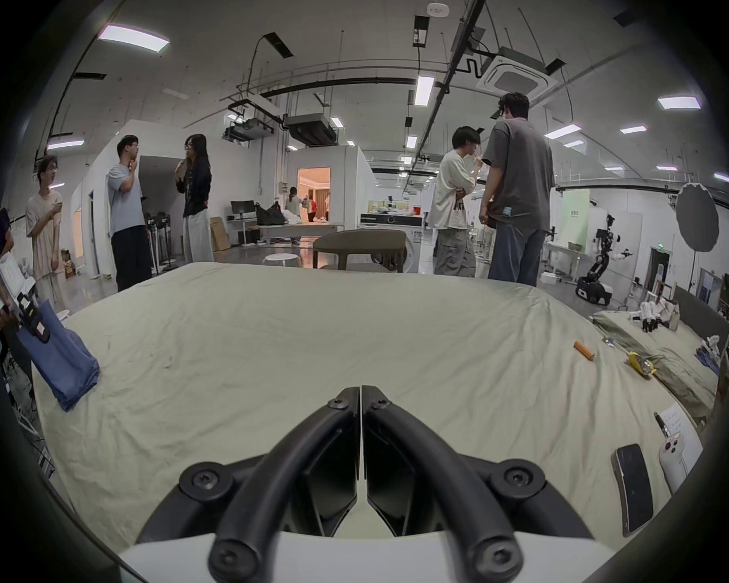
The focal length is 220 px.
Looking at this photo, what's the depth of the spot at pixel x=266, y=399, in cm?
Answer:
The depth is 28.8 cm.
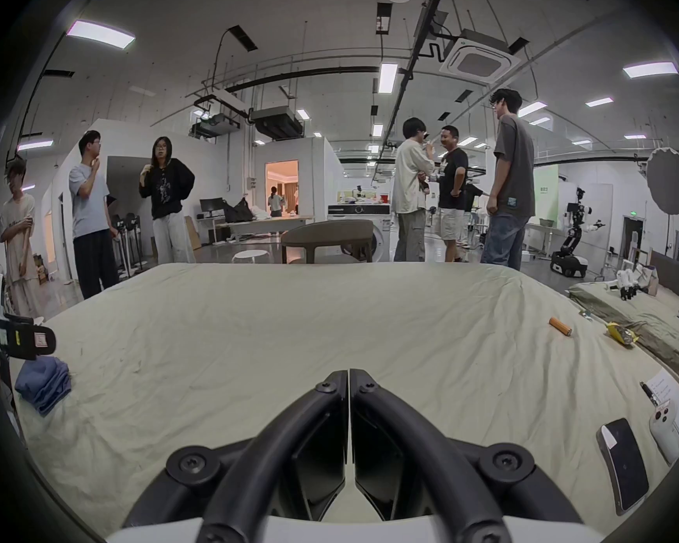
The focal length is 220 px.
Looking at this photo, what's the depth of the spot at pixel x=370, y=84, in cm?
Answer:
The depth is 585.7 cm.
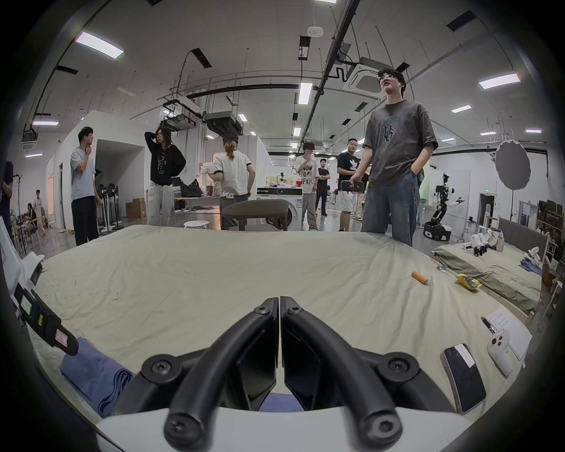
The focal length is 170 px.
Looking at this photo, what's the depth of the spot at pixel x=272, y=212, in cm?
Answer:
The depth is 130.8 cm.
